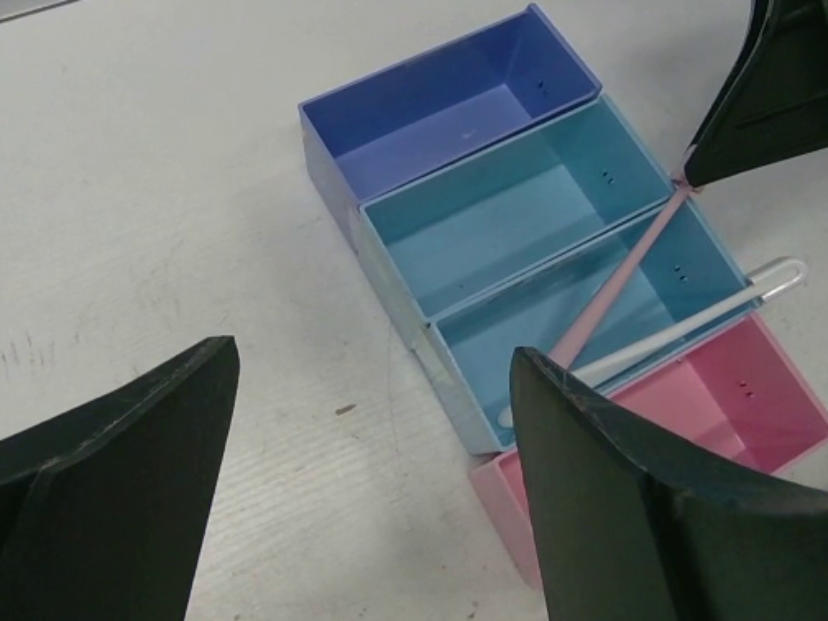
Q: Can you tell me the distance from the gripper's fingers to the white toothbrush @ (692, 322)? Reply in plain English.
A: About 26 cm.
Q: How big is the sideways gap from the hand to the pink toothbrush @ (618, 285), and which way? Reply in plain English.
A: Should be 13 cm to the right.
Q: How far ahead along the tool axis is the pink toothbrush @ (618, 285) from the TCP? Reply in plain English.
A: The pink toothbrush @ (618, 285) is 15 cm ahead.
